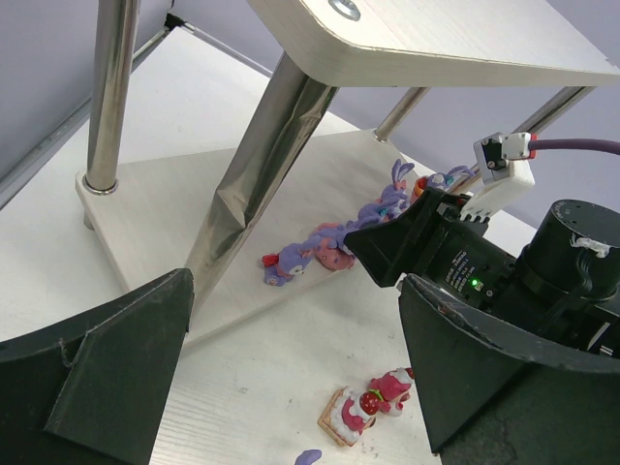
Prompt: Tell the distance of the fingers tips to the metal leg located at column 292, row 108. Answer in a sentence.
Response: The distance from the fingertips to the metal leg located at column 292, row 108 is 6.6 cm.

